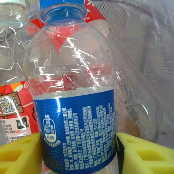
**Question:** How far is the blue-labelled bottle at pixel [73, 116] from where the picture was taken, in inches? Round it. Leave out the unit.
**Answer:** 3

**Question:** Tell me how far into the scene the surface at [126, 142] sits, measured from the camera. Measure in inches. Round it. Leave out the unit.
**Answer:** 3

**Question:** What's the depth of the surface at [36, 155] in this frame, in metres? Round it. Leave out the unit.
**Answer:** 0.08

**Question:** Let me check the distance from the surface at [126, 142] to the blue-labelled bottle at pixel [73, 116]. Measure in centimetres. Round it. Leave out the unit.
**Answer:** 3

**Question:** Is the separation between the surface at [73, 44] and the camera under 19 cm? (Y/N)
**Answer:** Y

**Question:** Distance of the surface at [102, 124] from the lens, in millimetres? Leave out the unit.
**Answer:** 76

